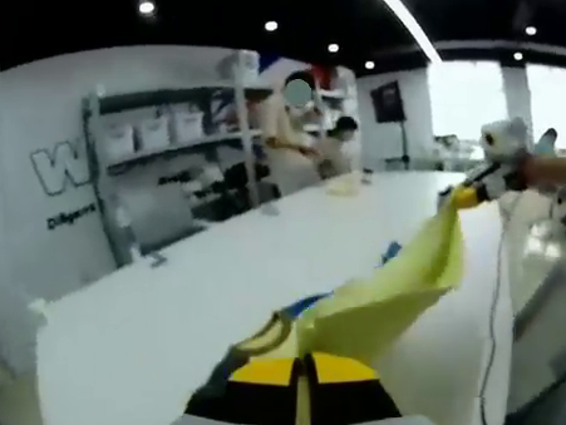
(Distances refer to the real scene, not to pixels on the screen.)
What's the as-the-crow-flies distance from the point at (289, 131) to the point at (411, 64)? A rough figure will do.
4.4 m
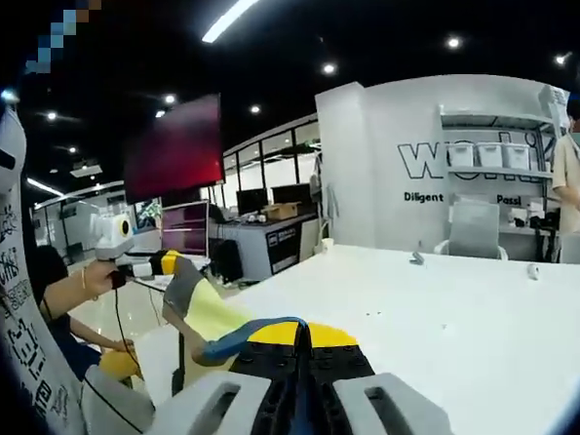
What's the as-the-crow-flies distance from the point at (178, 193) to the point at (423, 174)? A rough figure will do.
2.6 m
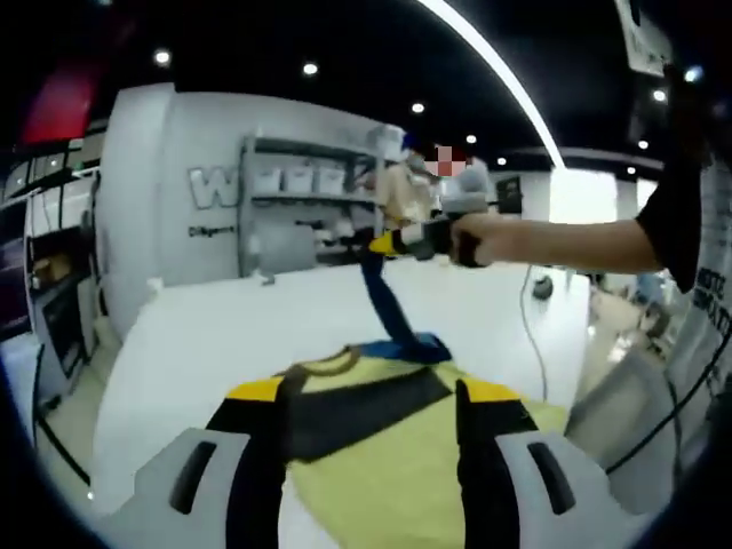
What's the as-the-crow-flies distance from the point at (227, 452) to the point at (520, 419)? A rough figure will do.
0.1 m
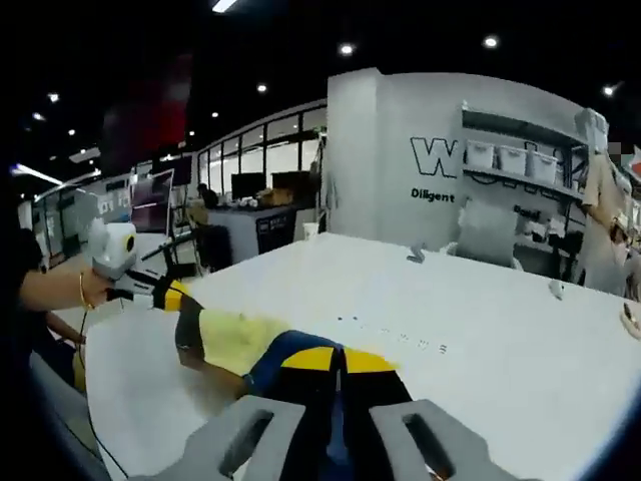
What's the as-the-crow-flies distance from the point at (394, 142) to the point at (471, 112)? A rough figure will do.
1.1 m
